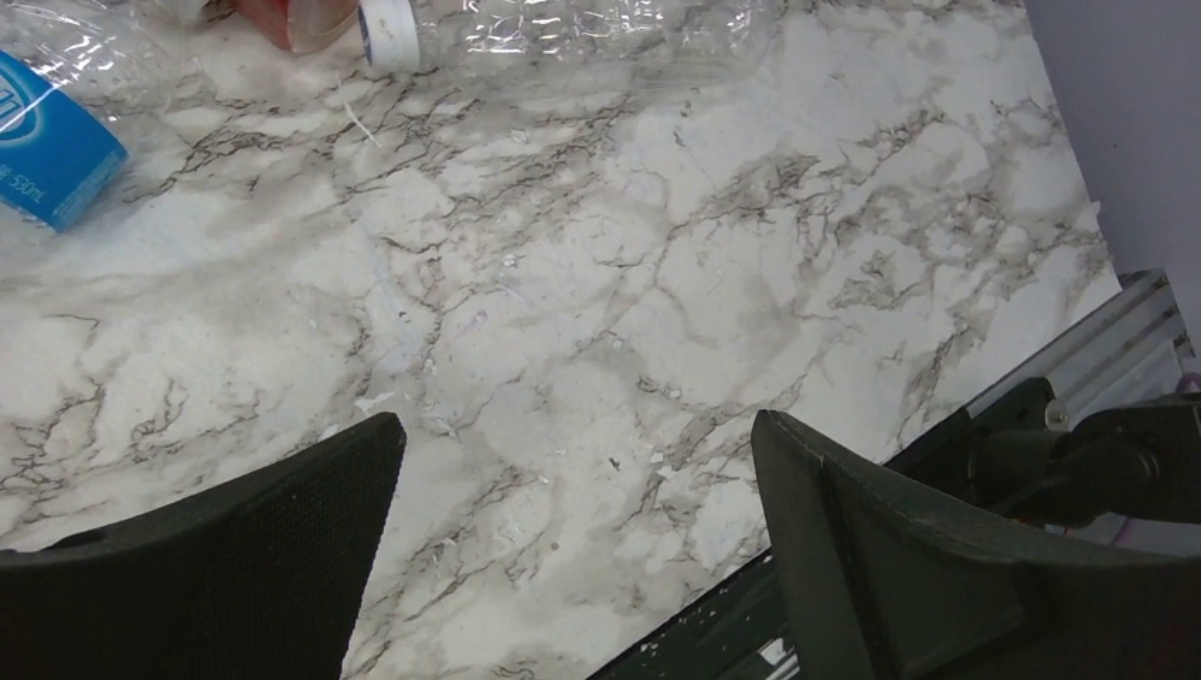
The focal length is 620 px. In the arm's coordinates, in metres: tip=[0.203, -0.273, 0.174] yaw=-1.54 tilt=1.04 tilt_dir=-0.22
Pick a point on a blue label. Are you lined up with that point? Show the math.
Blue label: pixel (64, 156)
Going straight down, the gripper lands at: (454, 420)
Offset right in the image ≈ -0.144 m
Offset up in the image ≈ 0.091 m
Image right, in the arm's axes = (cos(yaw), sin(yaw)) = (cos(-1.54), sin(-1.54)) = (0.031, -1.000)
Image up, in the arm's axes = (-sin(yaw), cos(yaw)) = (1.000, 0.031)
Move = offset right · image right + offset up · image up = -0.144 · (0.031, -1.000) + 0.091 · (1.000, 0.031) = (0.087, 0.147) m
Target = tip + move = (0.203, -0.273) + (0.087, 0.147) = (0.290, -0.126) m
Length of the move = √(0.087² + 0.147²) = 0.171 m
Lined up (within 0.02 m)? 0.171 ≥ 0.02, so no
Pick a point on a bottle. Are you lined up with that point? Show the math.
Bottle: pixel (519, 48)
Going straight down, the gripper lands at: (454, 420)
Offset right in the image ≈ 0.028 m
Offset up in the image ≈ 0.199 m
Image right, in the arm's axes = (cos(yaw), sin(yaw)) = (cos(-1.54), sin(-1.54)) = (0.031, -1.000)
Image up, in the arm's axes = (-sin(yaw), cos(yaw)) = (1.000, 0.031)
Move = offset right · image right + offset up · image up = 0.028 · (0.031, -1.000) + 0.199 · (1.000, 0.031) = (0.200, -0.022) m
Target = tip + move = (0.203, -0.273) + (0.200, -0.022) = (0.403, -0.295) m
Length of the move = √(0.200² + (-0.022)²) = 0.201 m
Lined up (within 0.02 m)? 0.201 ≥ 0.02, so no
